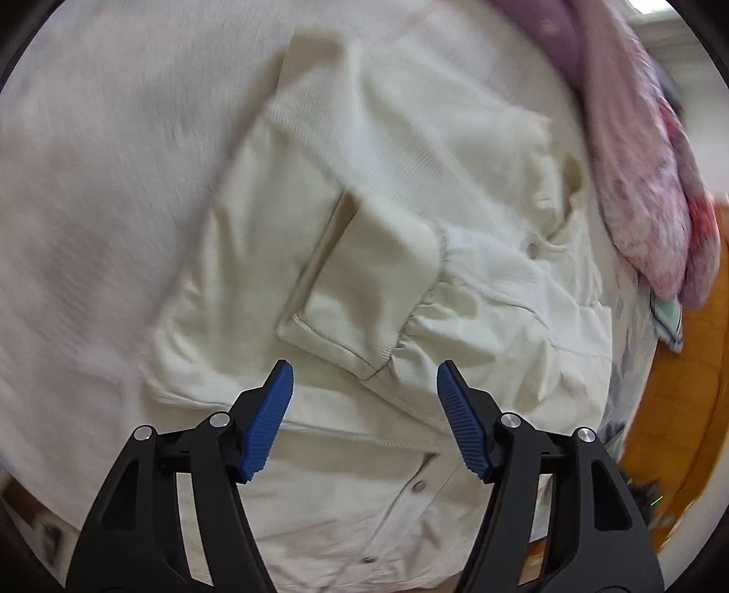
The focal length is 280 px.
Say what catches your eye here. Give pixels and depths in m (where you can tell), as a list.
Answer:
- white bedspread (101,191)
- brown wooden floor (674,402)
- cream jacket (410,191): 0.171 m
- ribbed cuff (359,292): 0.155 m

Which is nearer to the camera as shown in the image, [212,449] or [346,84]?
[212,449]

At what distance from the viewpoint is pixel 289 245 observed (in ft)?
0.472

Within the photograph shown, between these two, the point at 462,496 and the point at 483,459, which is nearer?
the point at 483,459

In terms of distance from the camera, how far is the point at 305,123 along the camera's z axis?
0.445 ft

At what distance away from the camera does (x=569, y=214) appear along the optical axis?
25.5 centimetres

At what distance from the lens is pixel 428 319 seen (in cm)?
16.5

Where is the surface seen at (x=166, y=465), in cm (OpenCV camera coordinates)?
(-6.0, 5.3, 5.7)

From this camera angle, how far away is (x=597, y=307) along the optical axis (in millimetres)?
317

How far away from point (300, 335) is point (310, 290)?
2.5 cm

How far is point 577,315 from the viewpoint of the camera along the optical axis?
26.9 cm

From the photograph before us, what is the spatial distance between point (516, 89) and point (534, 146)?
0.100 m

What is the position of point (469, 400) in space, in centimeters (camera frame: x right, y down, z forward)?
(3.8, 3.9, 8.9)

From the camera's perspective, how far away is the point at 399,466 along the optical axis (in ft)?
0.633

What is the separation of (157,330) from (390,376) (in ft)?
0.469

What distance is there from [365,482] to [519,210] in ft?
0.873

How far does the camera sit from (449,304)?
171 mm

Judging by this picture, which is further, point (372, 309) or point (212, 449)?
point (372, 309)
